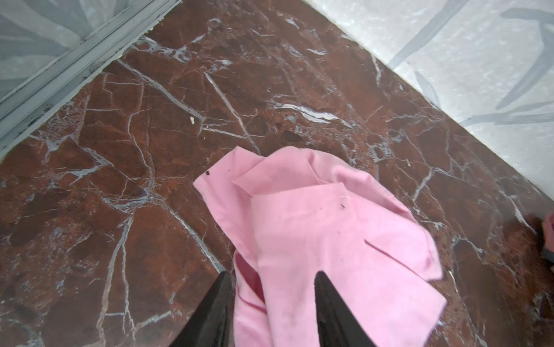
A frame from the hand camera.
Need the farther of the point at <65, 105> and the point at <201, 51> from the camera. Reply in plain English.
It would be the point at <201, 51>.
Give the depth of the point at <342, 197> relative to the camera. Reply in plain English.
It's 16.0 centimeters away.
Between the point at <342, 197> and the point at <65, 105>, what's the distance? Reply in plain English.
Just about 26.6 centimeters.
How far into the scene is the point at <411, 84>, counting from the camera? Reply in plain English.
Somewhere near 40.4 centimeters.
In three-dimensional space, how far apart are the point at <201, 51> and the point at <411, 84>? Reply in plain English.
Somewhere around 40.9 centimeters.
